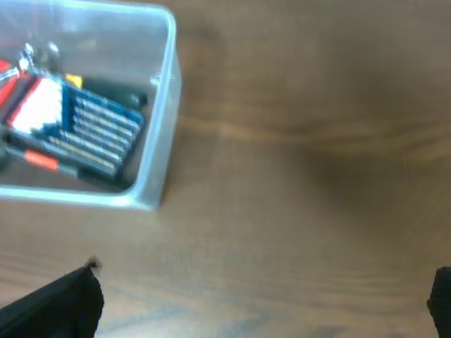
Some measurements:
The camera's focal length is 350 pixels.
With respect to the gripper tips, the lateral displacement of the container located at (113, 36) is 6 inches left.
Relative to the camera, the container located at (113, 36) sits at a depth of 14 inches.
